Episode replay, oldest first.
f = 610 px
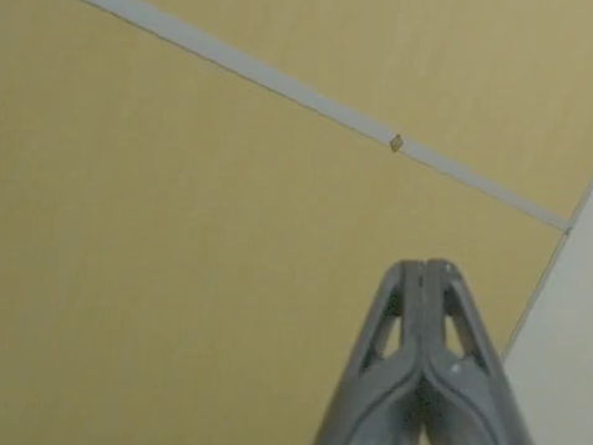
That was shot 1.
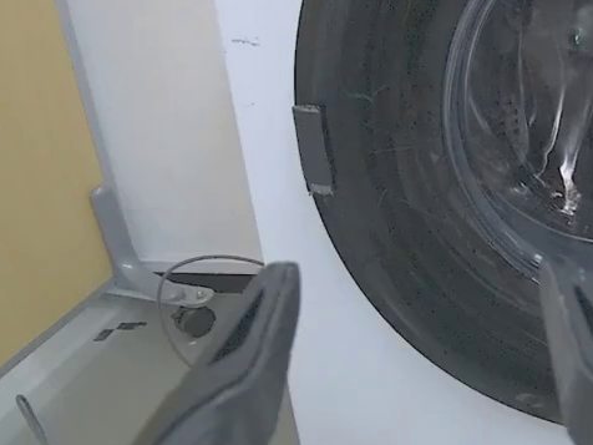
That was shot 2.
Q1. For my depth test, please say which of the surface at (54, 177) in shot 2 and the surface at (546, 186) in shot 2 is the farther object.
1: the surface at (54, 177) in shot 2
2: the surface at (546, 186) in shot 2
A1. 1: the surface at (54, 177) in shot 2

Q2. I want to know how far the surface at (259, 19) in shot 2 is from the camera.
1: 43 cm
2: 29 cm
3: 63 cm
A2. 1: 43 cm

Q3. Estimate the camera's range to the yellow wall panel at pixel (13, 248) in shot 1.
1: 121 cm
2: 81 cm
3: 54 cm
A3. 3: 54 cm

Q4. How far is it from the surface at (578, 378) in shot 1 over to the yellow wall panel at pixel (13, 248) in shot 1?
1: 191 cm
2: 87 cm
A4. 2: 87 cm

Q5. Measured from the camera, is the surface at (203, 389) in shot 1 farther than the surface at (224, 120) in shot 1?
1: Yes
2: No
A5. 1: Yes

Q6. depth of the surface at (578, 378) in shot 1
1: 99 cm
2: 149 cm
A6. 1: 99 cm

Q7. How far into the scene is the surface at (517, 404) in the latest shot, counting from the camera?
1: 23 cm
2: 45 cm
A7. 2: 45 cm

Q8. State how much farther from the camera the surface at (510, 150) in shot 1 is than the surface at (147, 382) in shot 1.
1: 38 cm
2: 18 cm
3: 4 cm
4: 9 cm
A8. 2: 18 cm

